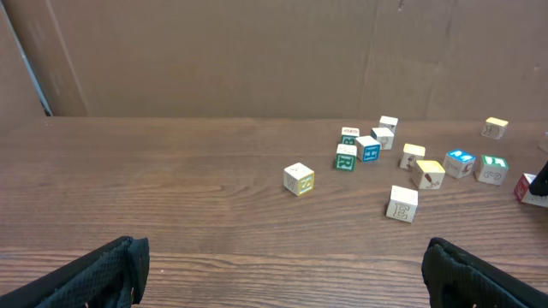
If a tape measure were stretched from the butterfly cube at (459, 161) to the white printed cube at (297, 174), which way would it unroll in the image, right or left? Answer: left
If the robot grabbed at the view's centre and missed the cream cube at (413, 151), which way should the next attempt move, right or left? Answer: right
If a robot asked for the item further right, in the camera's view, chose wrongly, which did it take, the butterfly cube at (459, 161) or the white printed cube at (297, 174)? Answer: the white printed cube
